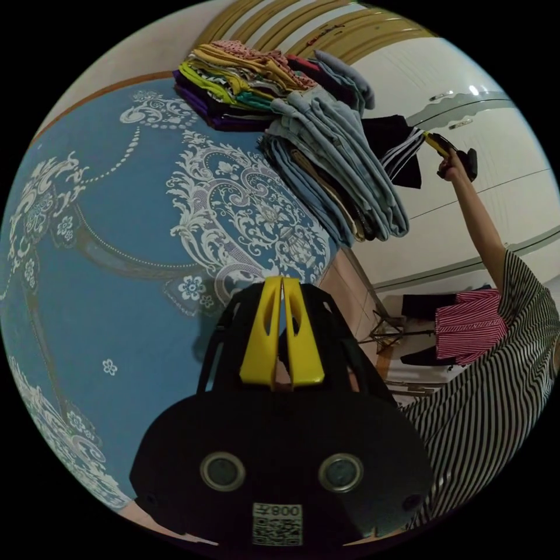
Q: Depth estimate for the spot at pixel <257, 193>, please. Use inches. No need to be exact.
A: 20 inches.
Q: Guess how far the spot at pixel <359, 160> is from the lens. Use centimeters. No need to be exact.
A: 41 centimeters.
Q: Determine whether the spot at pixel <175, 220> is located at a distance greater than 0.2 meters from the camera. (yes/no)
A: Yes.
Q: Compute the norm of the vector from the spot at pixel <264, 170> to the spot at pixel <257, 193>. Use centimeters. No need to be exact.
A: 15 centimeters.
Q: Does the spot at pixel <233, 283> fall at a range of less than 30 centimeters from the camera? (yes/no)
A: No.
